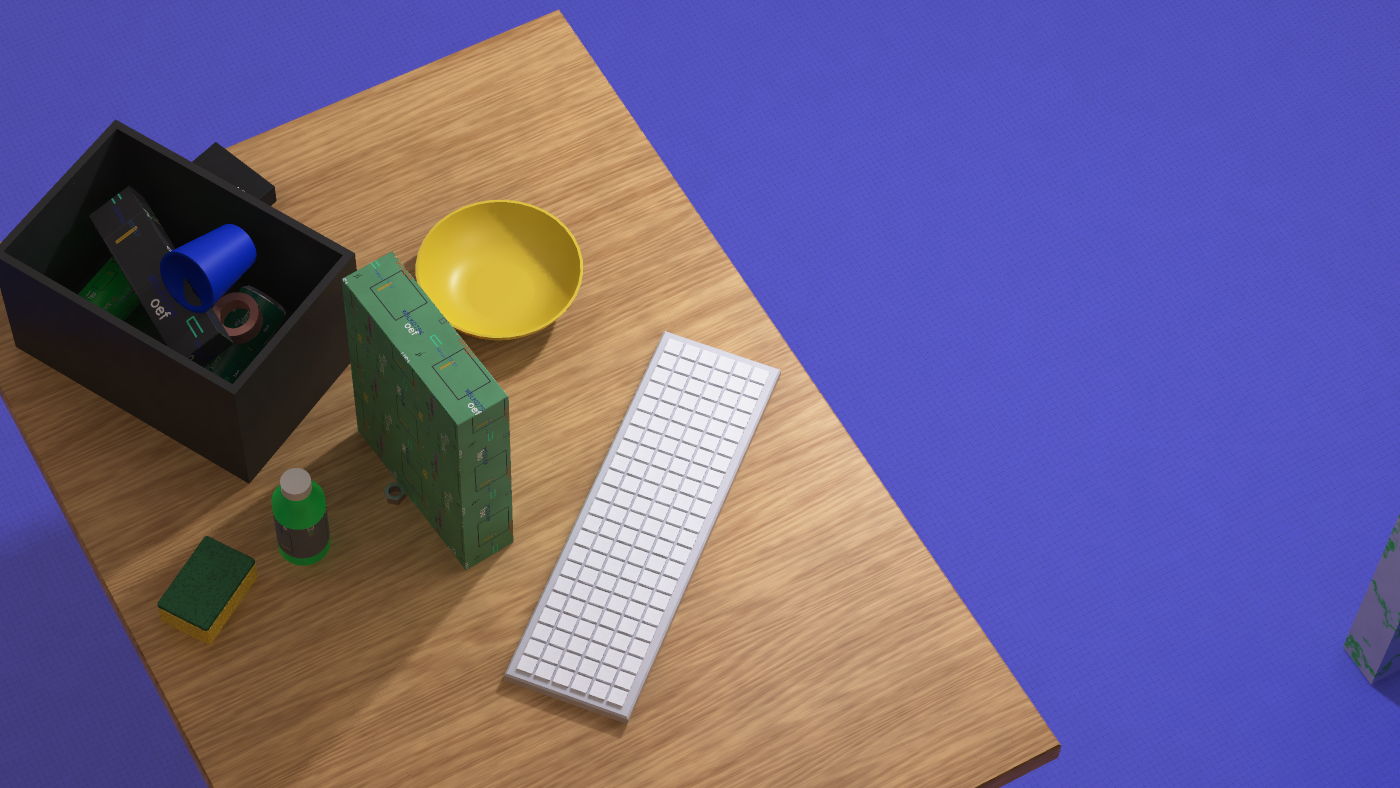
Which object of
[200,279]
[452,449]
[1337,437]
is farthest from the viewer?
[1337,437]

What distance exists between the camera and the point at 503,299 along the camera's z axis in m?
3.425

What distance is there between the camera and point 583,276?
11.313 feet

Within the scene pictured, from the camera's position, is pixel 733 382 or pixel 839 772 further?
pixel 733 382

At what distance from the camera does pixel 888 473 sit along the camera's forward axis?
4.395m

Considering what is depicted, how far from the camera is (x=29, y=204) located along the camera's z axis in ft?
15.043

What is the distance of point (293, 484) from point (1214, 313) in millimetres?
1792

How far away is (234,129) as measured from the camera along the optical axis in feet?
15.309

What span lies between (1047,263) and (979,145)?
222 mm

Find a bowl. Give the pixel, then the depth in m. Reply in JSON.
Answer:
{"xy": [500, 269], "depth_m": 3.445}

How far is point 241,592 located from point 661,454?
446mm

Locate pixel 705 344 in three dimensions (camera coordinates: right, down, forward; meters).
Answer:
(0.006, -0.052, 3.407)

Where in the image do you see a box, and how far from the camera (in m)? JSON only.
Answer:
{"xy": [430, 410], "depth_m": 3.071}

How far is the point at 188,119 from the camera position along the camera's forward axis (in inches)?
183.97

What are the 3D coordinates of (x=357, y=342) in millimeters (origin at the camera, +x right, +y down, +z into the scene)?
(-333, -50, 3169)

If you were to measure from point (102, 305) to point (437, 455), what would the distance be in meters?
0.447

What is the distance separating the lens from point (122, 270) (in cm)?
329.3

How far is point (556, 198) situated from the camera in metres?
3.501

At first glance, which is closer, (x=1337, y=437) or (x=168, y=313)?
(x=168, y=313)
